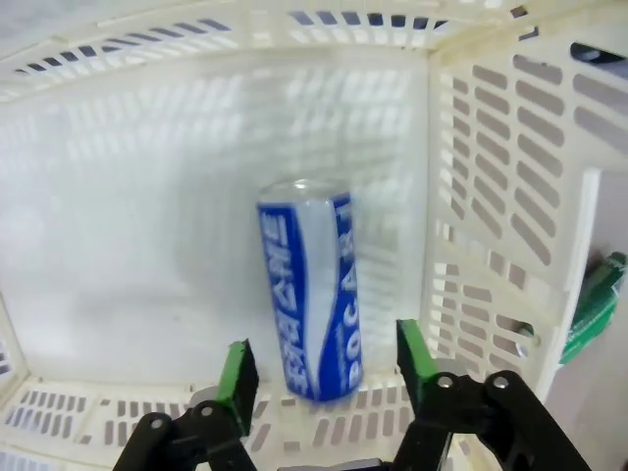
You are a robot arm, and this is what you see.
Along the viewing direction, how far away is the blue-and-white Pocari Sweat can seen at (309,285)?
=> 18.8 cm.
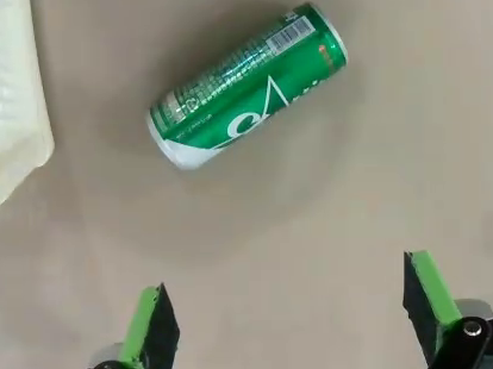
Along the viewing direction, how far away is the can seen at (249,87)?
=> 26.0 cm.
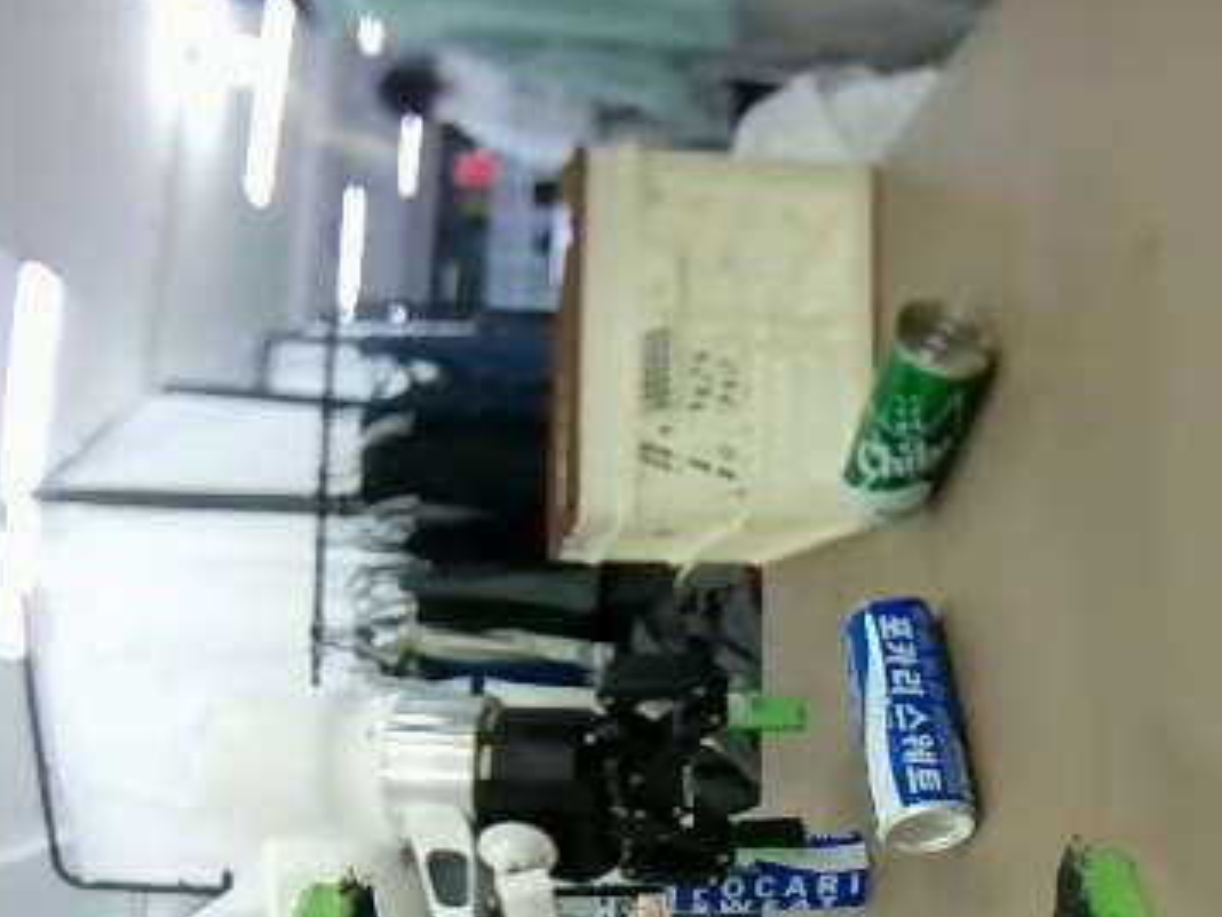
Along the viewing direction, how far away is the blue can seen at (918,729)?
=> 62.2 cm.
